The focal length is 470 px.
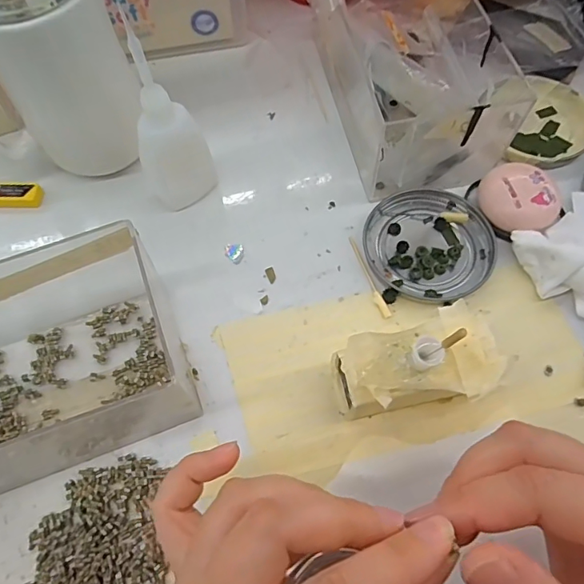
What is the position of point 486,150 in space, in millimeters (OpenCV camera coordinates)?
(129, -94, 313)

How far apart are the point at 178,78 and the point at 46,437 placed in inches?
11.01

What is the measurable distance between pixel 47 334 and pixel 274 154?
0.623 feet

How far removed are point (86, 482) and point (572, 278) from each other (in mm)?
286

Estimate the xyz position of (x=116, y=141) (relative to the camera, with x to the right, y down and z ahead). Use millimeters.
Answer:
(-115, -99, 309)

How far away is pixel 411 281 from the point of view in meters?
0.289

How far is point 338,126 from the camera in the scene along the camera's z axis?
34.5 centimetres

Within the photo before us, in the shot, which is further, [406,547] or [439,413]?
[439,413]

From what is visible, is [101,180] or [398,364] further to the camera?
[101,180]

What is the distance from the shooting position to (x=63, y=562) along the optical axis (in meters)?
0.225

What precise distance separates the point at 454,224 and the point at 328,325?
0.356 ft

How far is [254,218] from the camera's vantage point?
1.029 ft

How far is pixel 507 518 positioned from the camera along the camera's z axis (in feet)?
0.501

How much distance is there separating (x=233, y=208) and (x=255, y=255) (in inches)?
1.57

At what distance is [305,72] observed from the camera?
0.369 m

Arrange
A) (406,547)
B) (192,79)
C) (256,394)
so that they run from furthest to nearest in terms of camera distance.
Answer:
(192,79), (256,394), (406,547)

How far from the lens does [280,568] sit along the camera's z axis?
5.46 inches

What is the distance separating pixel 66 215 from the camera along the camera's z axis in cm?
32.1

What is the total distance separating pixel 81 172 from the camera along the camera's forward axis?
32.3cm

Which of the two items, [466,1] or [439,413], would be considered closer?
[439,413]

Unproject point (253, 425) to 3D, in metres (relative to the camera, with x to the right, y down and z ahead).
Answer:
(-0.021, 0.072, 0.254)

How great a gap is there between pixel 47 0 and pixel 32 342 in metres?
0.182

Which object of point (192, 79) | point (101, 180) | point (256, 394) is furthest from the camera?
point (192, 79)
